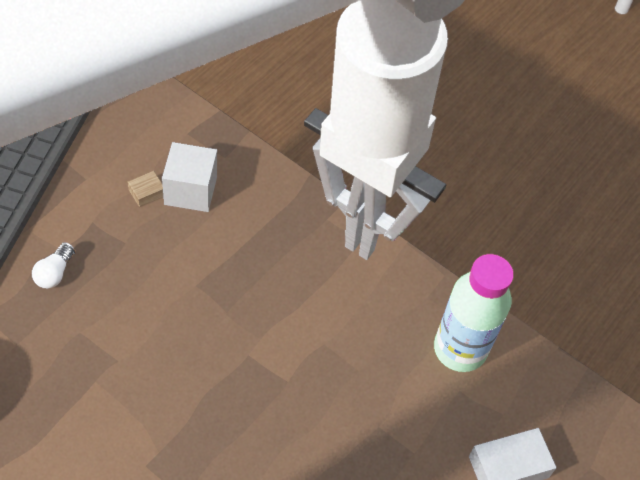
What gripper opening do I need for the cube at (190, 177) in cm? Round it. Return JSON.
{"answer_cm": 4}
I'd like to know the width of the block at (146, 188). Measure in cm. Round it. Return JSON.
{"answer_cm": 3}
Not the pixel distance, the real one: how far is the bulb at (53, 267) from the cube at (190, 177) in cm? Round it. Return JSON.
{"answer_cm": 14}
